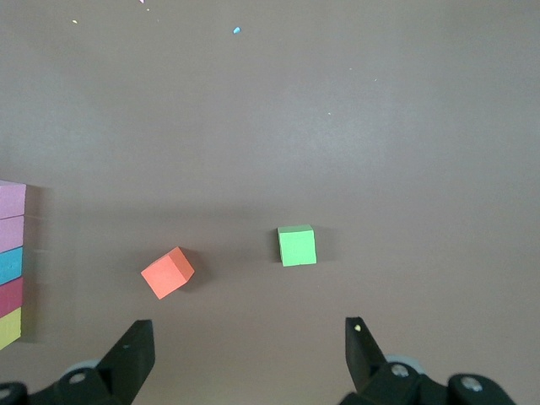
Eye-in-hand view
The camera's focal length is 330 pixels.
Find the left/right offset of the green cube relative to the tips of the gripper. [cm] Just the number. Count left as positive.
-5.8
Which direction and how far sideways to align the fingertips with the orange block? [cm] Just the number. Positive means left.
16.3
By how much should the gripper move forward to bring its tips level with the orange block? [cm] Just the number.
40.4
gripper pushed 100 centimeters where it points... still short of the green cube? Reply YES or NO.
NO
